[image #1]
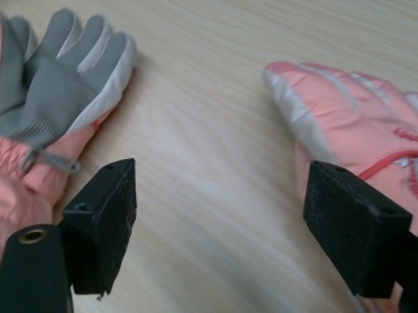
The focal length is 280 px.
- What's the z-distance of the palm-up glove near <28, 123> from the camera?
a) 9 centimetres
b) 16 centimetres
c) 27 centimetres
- b)
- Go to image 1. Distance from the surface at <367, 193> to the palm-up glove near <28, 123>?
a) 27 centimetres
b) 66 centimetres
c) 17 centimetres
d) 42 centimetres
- c)
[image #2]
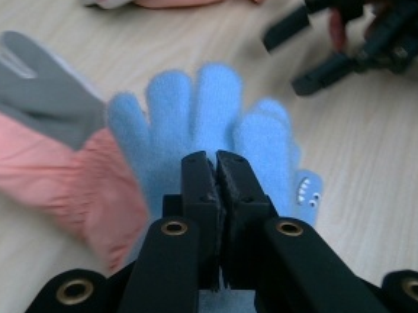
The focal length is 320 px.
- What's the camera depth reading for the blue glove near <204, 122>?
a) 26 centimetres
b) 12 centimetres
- b)
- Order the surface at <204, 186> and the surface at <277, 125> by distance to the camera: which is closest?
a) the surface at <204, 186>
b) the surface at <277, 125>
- a)
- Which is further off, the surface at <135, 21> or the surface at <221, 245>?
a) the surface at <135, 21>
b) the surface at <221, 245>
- a)
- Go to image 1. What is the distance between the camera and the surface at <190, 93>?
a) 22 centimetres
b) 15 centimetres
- a)
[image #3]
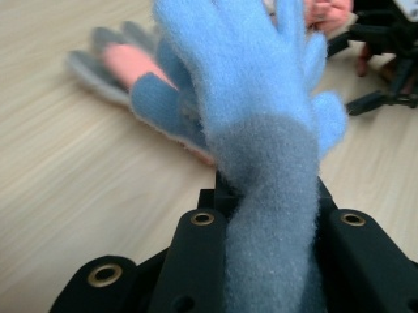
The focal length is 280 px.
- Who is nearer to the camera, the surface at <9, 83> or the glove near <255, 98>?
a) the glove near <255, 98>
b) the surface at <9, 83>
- a)
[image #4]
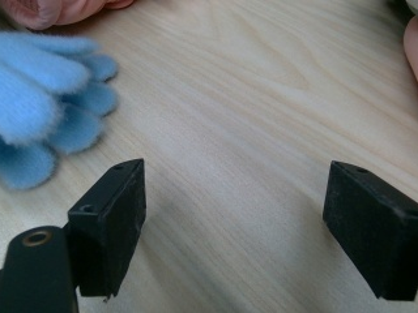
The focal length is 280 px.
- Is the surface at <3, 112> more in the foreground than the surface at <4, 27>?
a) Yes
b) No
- a)
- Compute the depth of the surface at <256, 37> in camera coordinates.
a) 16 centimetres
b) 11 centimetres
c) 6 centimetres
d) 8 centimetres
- a)
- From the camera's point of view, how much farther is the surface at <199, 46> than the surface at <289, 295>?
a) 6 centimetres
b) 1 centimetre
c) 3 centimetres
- a)
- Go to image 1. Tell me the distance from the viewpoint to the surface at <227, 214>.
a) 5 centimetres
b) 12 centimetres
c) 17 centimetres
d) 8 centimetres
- c)
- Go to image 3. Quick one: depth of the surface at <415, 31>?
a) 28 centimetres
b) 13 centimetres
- a)
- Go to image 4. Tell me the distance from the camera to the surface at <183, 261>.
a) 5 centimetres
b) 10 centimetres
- b)
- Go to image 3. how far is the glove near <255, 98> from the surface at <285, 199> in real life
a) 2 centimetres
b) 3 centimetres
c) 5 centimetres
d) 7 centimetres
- b)
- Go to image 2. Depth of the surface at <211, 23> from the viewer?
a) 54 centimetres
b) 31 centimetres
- b)
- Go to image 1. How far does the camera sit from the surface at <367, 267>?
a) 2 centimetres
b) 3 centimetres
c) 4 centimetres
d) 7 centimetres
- d)
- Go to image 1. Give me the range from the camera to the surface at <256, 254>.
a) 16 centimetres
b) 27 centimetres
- a)
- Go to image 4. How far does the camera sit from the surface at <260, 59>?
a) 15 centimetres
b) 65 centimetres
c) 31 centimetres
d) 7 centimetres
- a)
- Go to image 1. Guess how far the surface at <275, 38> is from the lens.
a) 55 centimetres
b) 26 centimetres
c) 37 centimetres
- b)
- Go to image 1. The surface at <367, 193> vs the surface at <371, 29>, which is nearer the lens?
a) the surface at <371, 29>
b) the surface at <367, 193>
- b)
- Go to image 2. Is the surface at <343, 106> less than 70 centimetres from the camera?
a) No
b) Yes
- b)
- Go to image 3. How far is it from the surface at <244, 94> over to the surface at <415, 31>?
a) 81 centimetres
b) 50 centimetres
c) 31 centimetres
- c)
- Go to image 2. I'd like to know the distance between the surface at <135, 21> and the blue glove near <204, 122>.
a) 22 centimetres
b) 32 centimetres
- a)
